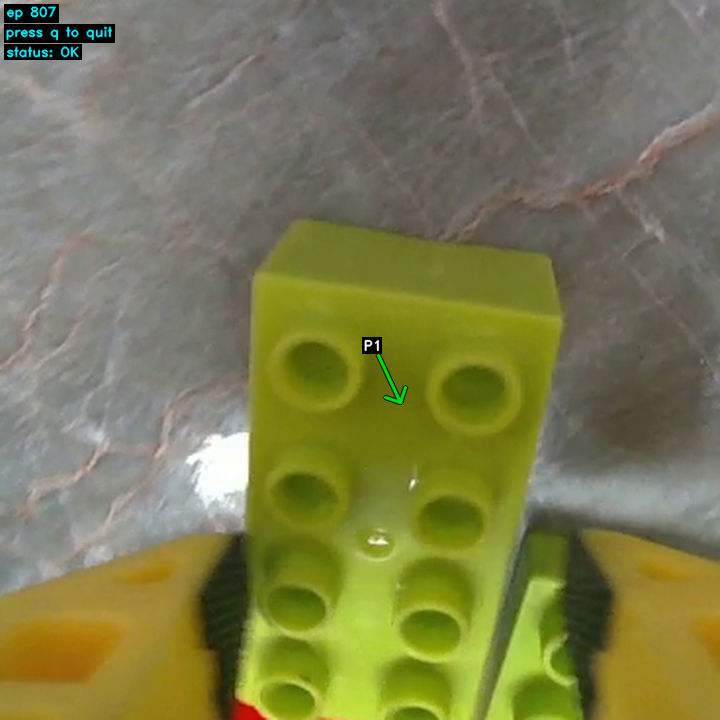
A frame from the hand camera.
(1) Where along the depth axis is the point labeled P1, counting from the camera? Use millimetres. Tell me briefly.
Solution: Estimated at 80 millimetres.
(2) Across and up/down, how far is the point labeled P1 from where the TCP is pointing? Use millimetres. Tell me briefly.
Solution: Move the gripper 1 millimetre left and 26 millimetres up.
